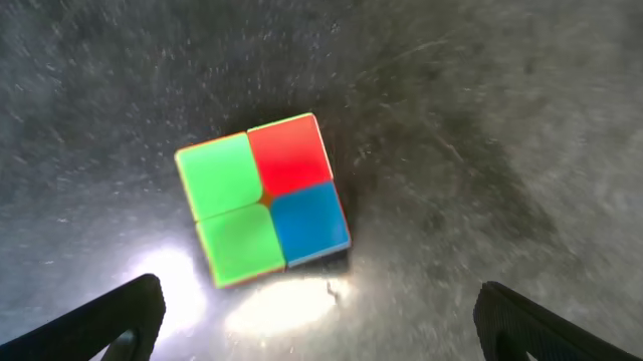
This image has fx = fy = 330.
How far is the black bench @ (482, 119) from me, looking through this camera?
184 mm
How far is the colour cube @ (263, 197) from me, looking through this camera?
124 mm
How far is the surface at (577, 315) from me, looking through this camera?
196 mm
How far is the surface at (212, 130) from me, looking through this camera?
162 mm
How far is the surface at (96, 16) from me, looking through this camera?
153 mm
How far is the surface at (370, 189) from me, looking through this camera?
175 mm
